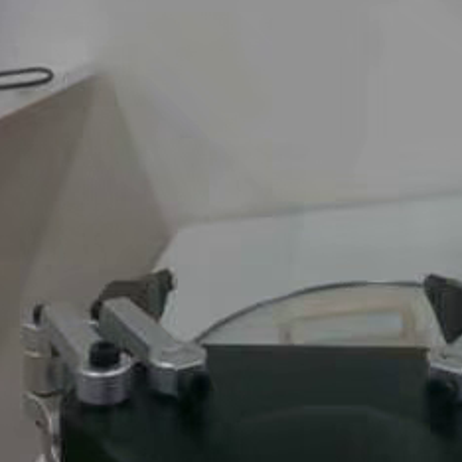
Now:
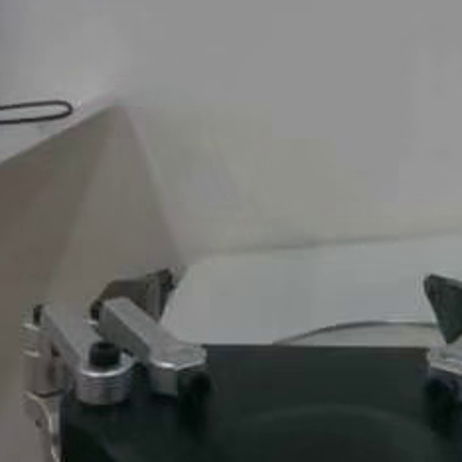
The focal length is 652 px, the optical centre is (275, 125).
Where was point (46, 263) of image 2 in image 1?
[33, 234]
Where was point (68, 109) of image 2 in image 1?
[48, 75]
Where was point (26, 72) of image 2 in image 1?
[7, 41]
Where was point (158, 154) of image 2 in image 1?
[142, 123]
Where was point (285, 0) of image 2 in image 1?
out of view
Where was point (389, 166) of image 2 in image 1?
[373, 131]
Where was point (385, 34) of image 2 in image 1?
out of view
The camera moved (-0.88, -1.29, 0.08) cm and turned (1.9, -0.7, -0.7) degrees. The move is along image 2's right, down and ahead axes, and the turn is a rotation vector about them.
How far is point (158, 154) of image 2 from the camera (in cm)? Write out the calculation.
Same point in image 1: (142, 123)
Lens distortion: small
Corrected for the turn = (142, 123) rotated by (-1.9, 0.7, 0.7) degrees = (150, 143)
Shift in y = 143 - 154 = -11 px
Pixels from centre = 143 - 125 = 18 px
Depth = (focal length * move down - pixels from centre * move ahead) / shift = (652 * (-1.29) - 18 * 0.08) / (-11) = (-841.08 - 1.44) / (-11) = -842.52 / (-11) = 76.6 cm
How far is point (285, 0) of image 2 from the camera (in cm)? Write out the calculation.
Same point in image 1: out of view, so can't triangulate
Depth by eye ≈ 70.0 cm
